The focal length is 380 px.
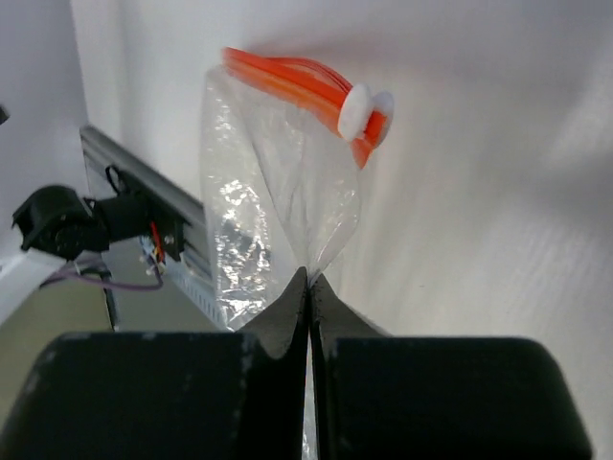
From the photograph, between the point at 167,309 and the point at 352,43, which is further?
the point at 167,309

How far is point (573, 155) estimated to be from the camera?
0.17 m

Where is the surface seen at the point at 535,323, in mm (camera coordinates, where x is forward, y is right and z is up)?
(203, 118, -58)

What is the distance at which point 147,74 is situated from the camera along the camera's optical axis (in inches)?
18.92

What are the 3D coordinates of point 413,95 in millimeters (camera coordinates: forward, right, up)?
(222, 54, 74)

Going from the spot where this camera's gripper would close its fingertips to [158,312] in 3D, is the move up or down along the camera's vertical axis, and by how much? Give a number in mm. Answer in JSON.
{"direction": "down", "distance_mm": 152}

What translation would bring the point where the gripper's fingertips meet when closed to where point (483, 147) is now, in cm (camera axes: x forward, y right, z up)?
(5.1, 8.8, 5.6)

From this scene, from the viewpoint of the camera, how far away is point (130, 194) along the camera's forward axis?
1.836 feet

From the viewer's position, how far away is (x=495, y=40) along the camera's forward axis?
7.23 inches

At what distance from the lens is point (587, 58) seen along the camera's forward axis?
16.0 centimetres

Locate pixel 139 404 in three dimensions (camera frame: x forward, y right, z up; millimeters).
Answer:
(29, -15, -15)

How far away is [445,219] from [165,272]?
0.48 metres

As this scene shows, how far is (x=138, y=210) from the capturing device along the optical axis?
0.51 metres

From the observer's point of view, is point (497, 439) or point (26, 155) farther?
point (26, 155)

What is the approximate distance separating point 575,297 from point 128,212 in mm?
502

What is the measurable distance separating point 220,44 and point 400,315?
29.3cm

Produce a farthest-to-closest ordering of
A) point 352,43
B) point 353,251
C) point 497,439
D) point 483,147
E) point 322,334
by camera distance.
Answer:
point 353,251
point 352,43
point 483,147
point 322,334
point 497,439

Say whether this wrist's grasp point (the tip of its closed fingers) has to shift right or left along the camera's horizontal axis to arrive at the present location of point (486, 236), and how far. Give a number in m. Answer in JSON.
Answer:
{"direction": "right", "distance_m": 0.094}

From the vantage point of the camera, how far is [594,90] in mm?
161

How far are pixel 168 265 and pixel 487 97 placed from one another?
0.50 m

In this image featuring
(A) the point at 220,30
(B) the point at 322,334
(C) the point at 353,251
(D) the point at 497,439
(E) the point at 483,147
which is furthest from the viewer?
(A) the point at 220,30

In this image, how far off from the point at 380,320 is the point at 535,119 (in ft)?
0.58

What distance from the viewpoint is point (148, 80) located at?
1.583 ft

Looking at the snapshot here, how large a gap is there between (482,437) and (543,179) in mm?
186

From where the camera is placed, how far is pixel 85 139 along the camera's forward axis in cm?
66.6

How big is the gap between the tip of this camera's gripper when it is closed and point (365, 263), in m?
0.14

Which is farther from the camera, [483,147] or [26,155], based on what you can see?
[26,155]
